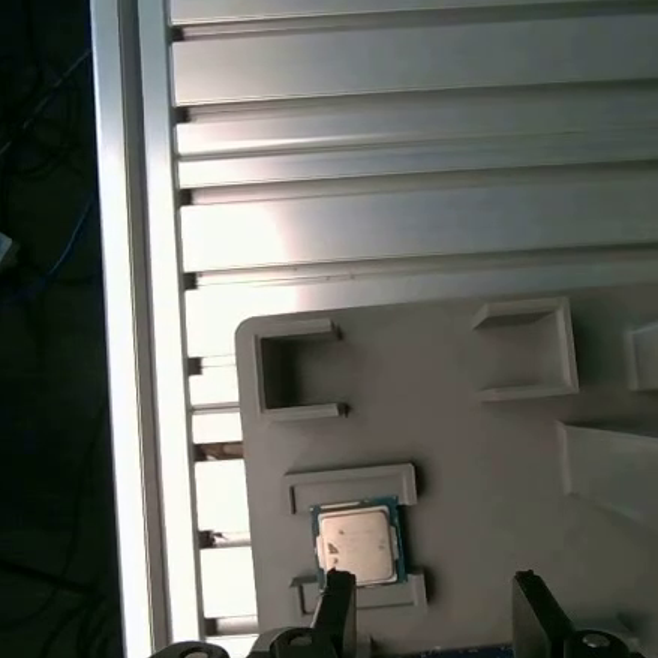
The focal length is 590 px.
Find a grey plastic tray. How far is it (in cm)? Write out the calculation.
Pixel: (444, 396)
Edges: (475, 298), (502, 642)
Span in the image = sqrt((502 - 475)**2 + (642 - 298)**2) = 345 px
Real span ~ 15.5 cm
Depth = focal length * real span / span in the image = 590 * 15.5 / 345 = 26.5 cm
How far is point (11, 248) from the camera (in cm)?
108.8
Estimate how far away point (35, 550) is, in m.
1.070
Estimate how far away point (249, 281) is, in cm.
27.8
